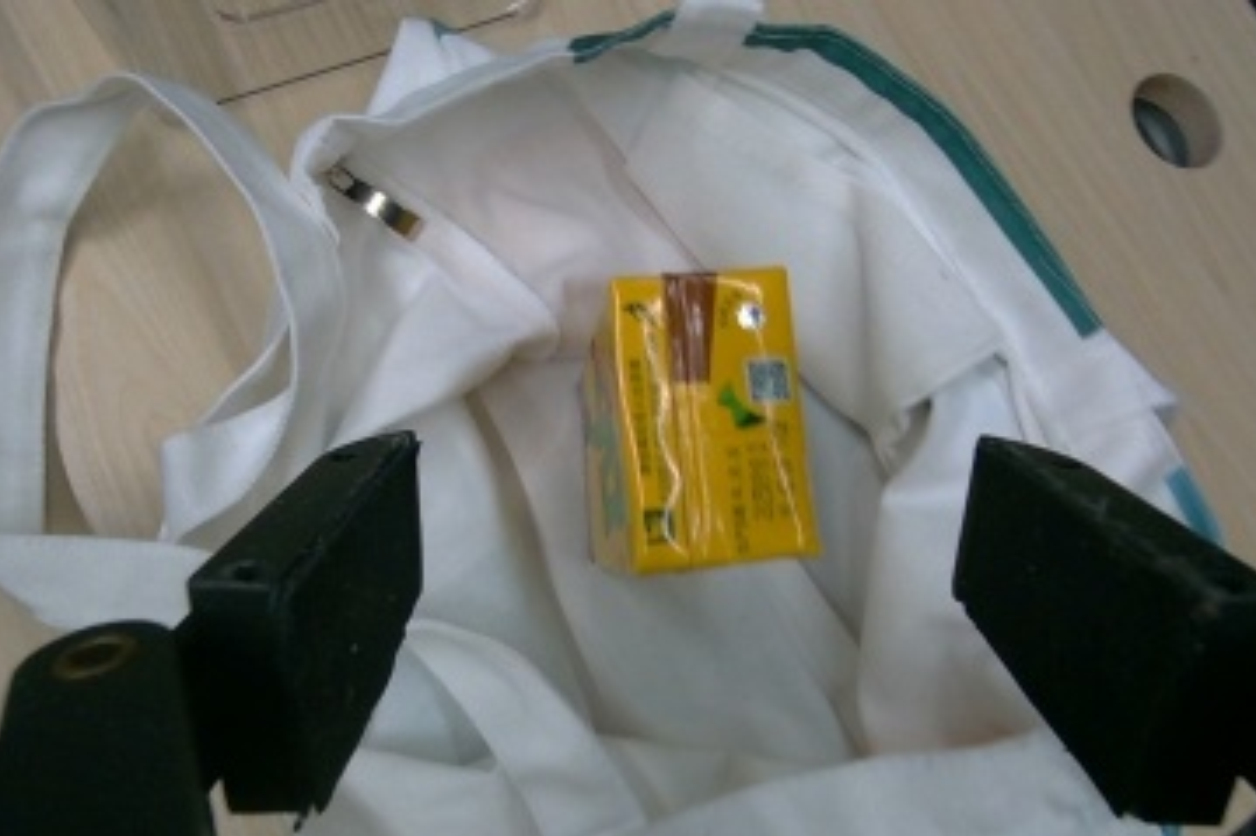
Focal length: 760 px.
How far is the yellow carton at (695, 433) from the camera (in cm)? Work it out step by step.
Real size ~ 6.2 cm
Edges: (681, 276), (707, 565)
Apparent size = sqrt((707 - 681)**2 + (565 - 276)**2) = 290 px
Depth = focal length * real size / apparent size = 760 * 6.2 / 290 = 16.2 cm
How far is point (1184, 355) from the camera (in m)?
0.321
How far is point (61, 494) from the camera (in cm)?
23.3
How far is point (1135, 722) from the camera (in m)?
0.069
